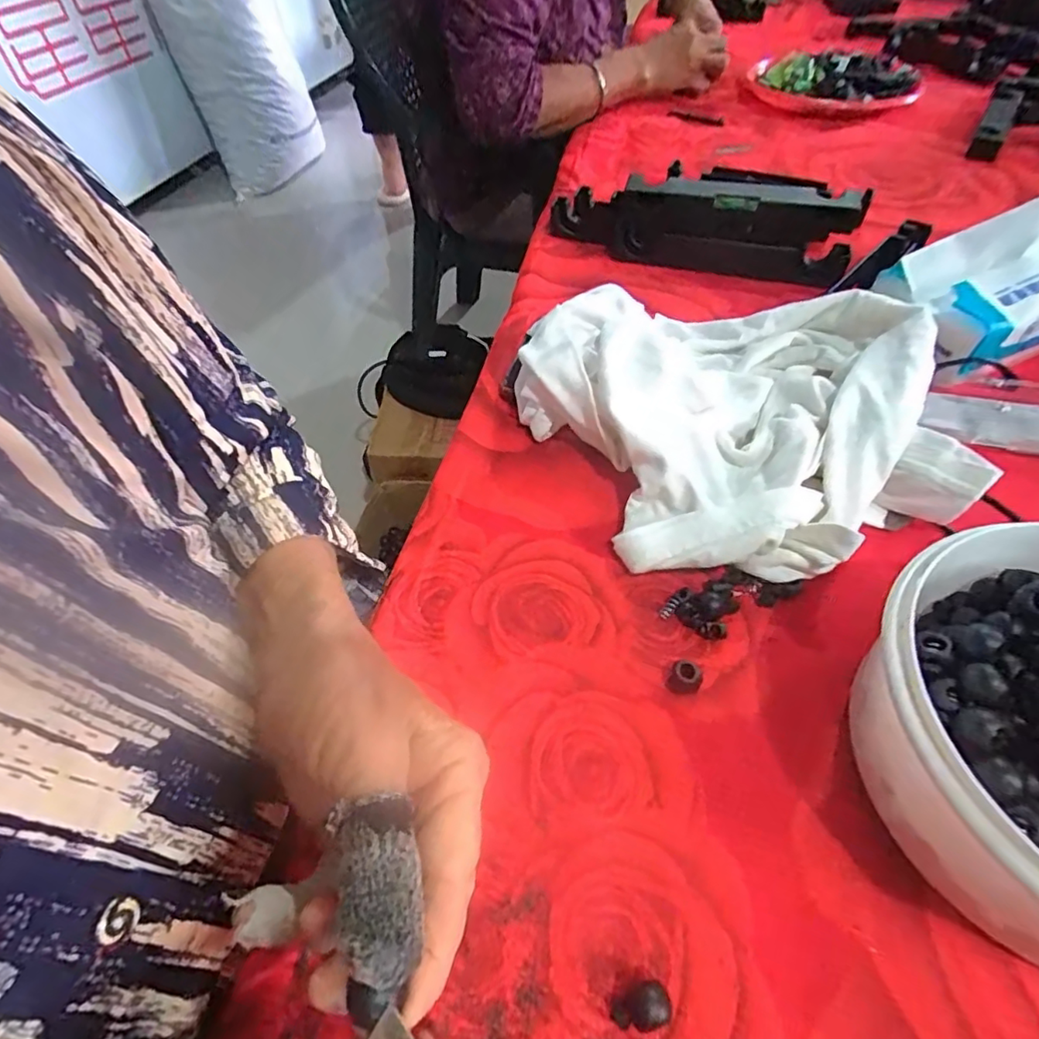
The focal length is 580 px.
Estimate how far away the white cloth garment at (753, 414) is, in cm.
36.0
